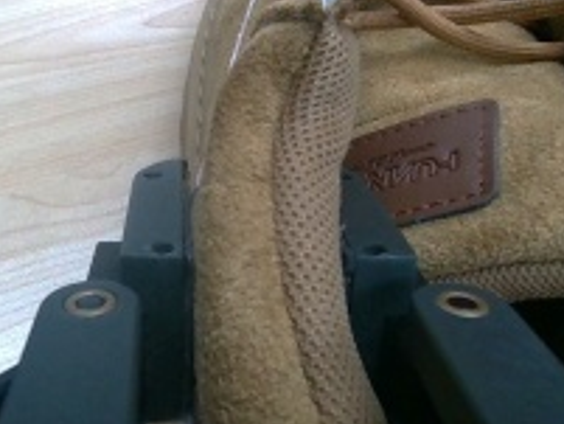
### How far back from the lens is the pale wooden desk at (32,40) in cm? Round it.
23 cm

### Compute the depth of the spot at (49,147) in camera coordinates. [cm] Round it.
22 cm

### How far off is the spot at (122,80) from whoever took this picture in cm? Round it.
23 cm

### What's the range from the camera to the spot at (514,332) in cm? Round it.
7 cm

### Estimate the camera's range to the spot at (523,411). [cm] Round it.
6 cm

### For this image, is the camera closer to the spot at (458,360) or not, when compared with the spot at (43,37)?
yes

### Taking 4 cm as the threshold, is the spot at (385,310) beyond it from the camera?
yes

